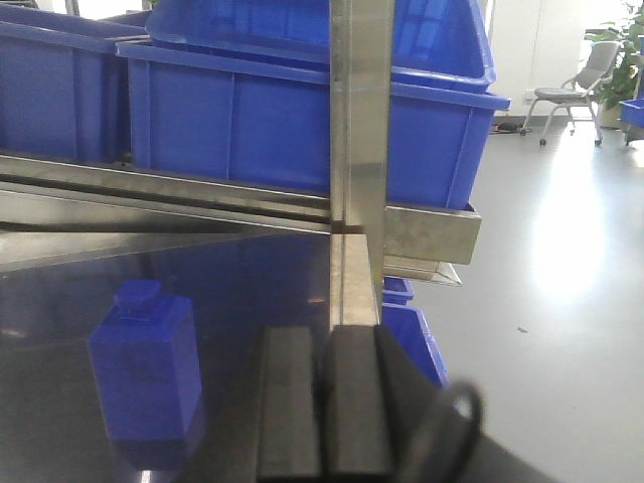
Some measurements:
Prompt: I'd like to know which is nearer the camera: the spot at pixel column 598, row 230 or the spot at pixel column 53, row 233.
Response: The spot at pixel column 53, row 233.

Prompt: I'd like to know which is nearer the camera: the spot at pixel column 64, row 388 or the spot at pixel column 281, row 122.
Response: The spot at pixel column 64, row 388.

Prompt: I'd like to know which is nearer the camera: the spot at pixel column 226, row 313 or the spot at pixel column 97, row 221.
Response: The spot at pixel column 226, row 313.

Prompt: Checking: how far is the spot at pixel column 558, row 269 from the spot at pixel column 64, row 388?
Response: 1.941 metres.

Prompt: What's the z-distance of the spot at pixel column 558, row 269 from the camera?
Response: 1.945 metres.

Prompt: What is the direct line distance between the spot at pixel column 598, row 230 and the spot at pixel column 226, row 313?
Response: 2.289 metres.

